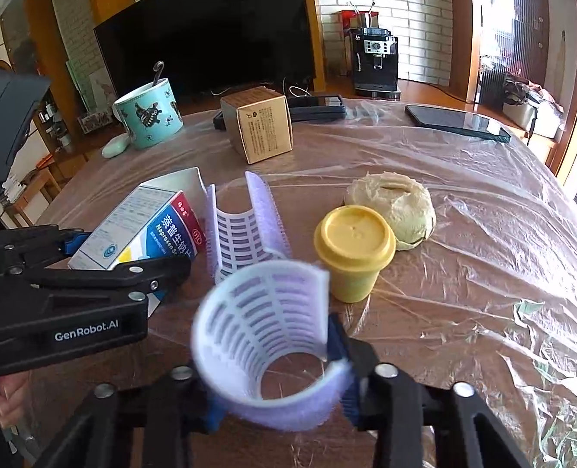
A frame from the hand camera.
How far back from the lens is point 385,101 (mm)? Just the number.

327

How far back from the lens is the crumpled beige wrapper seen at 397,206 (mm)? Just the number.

140

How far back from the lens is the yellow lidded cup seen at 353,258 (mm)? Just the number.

103

